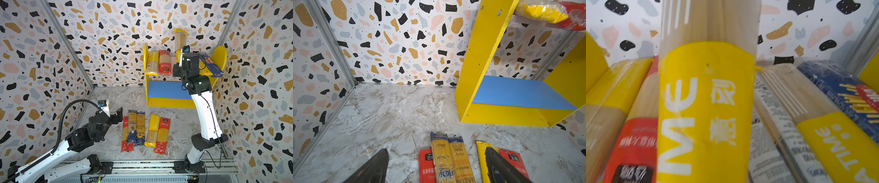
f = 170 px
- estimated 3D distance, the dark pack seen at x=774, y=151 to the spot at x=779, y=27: 0.310 m
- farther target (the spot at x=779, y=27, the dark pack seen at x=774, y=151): the spot at x=779, y=27
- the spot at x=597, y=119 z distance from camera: 0.191 m
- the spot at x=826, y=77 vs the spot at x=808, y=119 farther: the spot at x=826, y=77
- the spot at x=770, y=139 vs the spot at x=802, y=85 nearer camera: the spot at x=770, y=139
